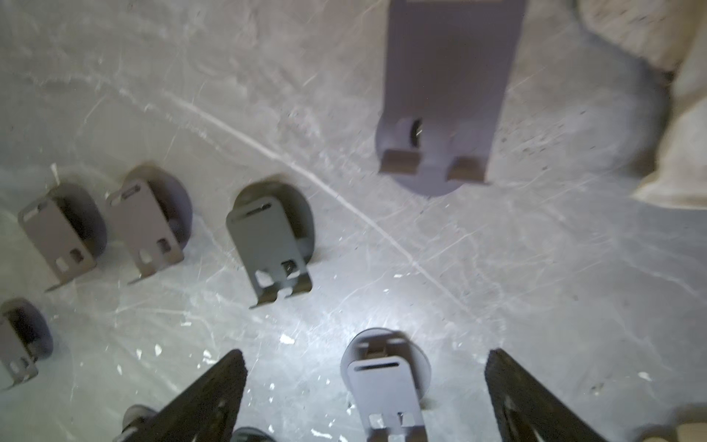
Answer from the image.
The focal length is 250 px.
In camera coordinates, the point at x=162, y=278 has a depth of 10.6 in.
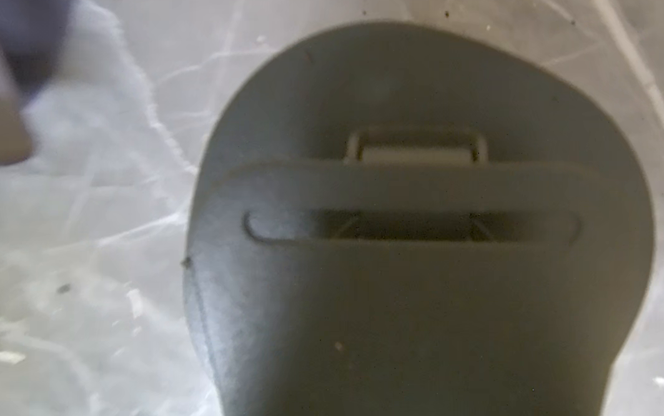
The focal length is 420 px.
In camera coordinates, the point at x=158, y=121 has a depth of 5.3 in.
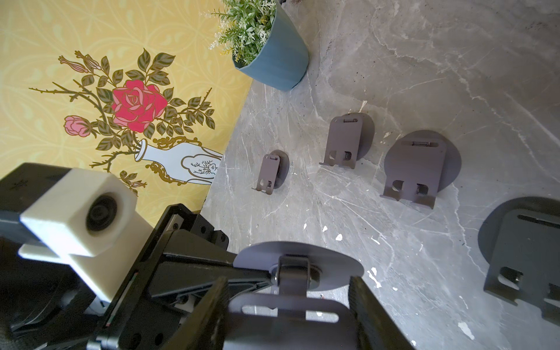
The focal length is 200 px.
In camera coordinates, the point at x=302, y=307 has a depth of 3.3 in.
